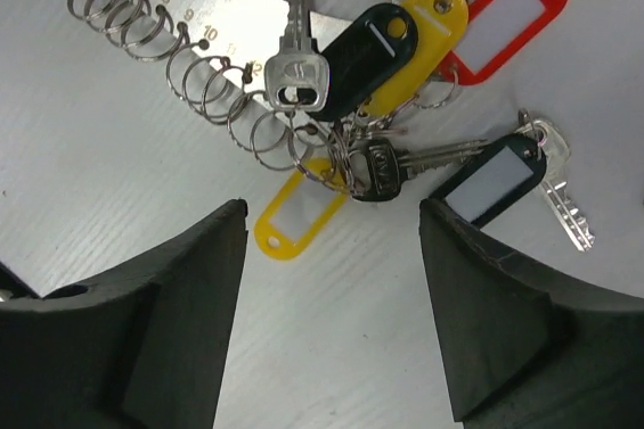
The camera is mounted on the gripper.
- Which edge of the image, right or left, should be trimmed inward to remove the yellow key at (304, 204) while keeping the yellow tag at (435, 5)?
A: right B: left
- B
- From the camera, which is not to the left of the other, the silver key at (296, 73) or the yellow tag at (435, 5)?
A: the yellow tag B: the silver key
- A
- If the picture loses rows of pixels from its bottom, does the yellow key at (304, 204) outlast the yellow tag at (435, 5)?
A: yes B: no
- B
